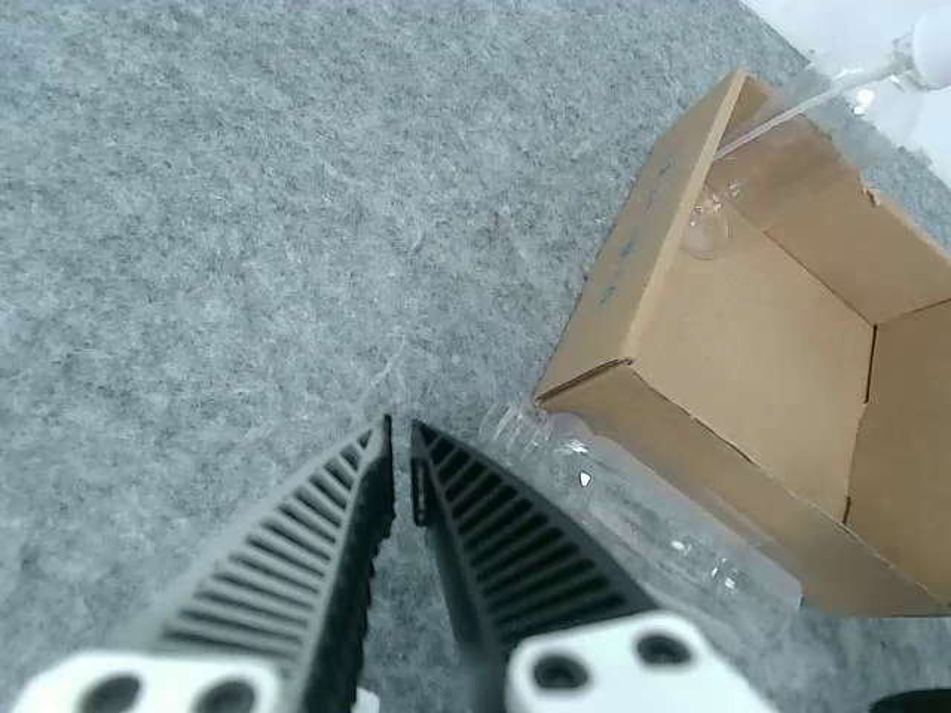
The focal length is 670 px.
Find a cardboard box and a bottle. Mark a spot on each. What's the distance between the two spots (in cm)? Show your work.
Cardboard box: at (774, 375), depth ≈ 31.8 cm
Bottle: at (859, 95), depth ≈ 25.8 cm
Gap across the image ≈ 10.8 cm
Depth gap = 31.8 - 25.8 = 6.0 cm
Straight-line distance = sqrt(gap across the image^2 + depth gap^2) = sqrt(10.8^2 + 6.0^2) = 12.4 cm
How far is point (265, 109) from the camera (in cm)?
23.2
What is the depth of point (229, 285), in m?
0.205
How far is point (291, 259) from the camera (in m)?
0.216
